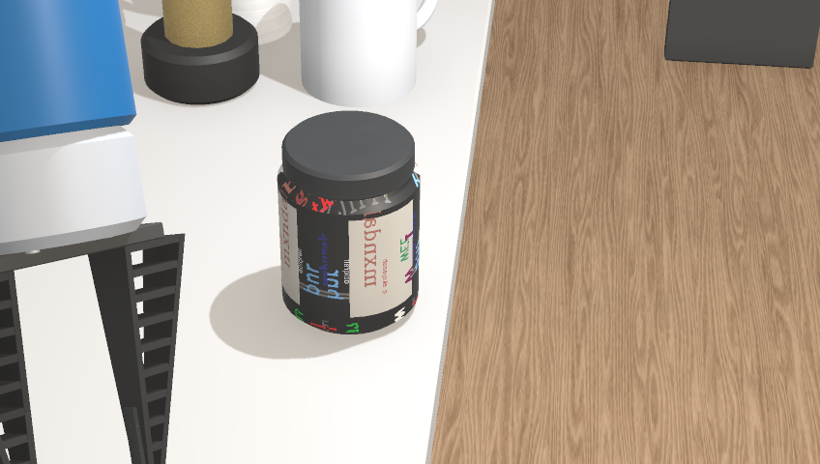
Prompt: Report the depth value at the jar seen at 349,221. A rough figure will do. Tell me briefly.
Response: Along the camera's viewing axis, the jar seen at 349,221 is 78 cm out.

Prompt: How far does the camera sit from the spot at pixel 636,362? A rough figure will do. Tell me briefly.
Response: From the lens, the spot at pixel 636,362 is about 178 cm away.

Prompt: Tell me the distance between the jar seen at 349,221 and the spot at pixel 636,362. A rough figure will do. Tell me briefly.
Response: The distance from the jar seen at 349,221 to the spot at pixel 636,362 is 105 cm.

